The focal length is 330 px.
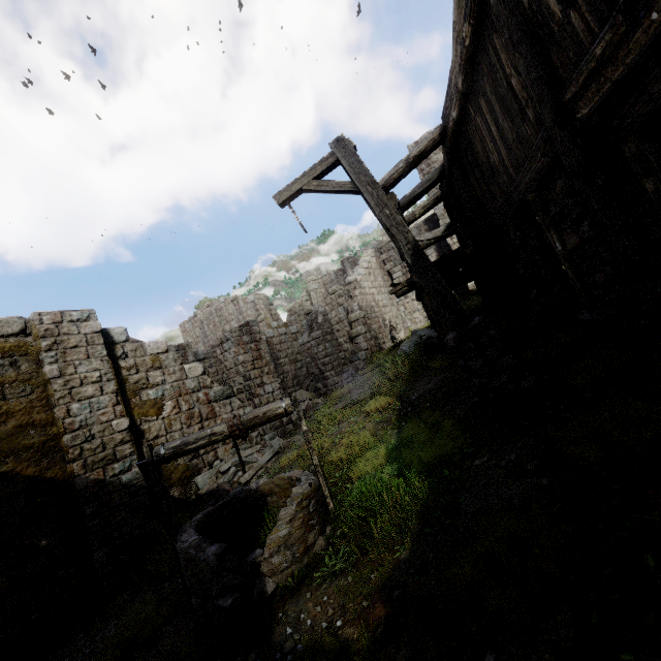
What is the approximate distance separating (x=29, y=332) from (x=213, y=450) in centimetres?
566

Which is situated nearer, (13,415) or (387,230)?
(387,230)

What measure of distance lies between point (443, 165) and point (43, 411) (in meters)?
12.9

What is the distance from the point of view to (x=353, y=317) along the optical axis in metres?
19.8

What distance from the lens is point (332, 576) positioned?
346 centimetres

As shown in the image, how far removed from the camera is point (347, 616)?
2.84m

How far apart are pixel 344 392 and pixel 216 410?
4779mm

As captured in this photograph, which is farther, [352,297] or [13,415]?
[352,297]

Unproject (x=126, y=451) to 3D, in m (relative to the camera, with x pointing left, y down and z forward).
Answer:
(5.11, 3.04, 8.27)

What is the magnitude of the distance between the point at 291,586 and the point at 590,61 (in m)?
6.09

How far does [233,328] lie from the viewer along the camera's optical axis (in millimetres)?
12117

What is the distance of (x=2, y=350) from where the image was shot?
293 inches

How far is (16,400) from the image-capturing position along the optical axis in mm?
7324

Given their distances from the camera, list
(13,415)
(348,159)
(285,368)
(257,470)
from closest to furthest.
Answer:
(348,159) → (13,415) → (257,470) → (285,368)

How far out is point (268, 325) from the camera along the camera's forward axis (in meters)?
25.8

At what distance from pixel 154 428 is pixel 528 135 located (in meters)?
10.6

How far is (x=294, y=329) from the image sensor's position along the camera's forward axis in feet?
73.7

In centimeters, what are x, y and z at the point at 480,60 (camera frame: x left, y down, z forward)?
(-245, -441, 539)

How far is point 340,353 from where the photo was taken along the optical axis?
1628cm

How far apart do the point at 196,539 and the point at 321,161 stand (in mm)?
5657

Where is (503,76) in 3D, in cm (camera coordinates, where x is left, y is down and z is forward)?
(-253, -371, 484)

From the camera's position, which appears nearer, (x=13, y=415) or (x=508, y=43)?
(x=508, y=43)

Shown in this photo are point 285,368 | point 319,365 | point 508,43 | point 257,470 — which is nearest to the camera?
point 508,43
